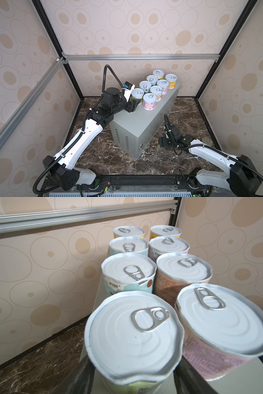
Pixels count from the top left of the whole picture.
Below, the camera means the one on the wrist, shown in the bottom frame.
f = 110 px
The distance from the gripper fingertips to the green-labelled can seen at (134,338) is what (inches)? 1.1 inches.
